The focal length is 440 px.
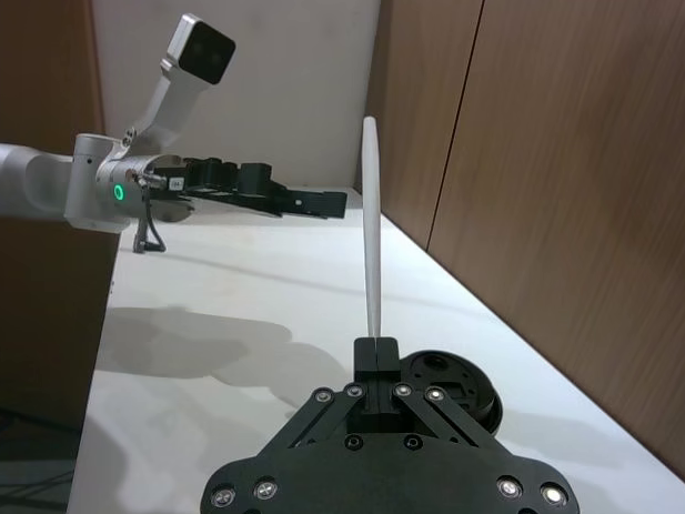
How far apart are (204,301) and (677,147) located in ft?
1.767

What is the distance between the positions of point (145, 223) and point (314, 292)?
29.1 centimetres

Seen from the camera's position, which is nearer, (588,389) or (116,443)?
(116,443)

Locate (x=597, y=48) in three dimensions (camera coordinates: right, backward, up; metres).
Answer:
(0.270, -0.451, 0.221)

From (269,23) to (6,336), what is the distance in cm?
92.8

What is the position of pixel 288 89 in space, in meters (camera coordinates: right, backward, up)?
(-0.117, -0.937, 0.362)

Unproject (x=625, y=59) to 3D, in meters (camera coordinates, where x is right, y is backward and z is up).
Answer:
(0.281, -0.424, 0.196)

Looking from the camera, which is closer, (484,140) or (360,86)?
(484,140)

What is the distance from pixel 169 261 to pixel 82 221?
254 millimetres

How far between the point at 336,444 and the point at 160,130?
0.347 metres

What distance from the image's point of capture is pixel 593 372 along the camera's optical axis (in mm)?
483

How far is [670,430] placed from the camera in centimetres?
40.7

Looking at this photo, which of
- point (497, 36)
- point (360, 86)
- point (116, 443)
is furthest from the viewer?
point (360, 86)

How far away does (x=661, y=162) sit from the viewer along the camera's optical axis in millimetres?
399

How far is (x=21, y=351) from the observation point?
41.41 inches

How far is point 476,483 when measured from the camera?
10.9 centimetres

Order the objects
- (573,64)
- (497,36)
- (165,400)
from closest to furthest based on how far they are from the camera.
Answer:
(165,400)
(573,64)
(497,36)

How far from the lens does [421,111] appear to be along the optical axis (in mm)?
784

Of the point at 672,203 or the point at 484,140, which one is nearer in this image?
the point at 672,203

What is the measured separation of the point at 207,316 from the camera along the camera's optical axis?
0.540 meters

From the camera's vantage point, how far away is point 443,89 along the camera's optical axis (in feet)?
2.351

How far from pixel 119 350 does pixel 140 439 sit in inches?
5.10

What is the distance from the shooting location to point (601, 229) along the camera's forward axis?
0.462m
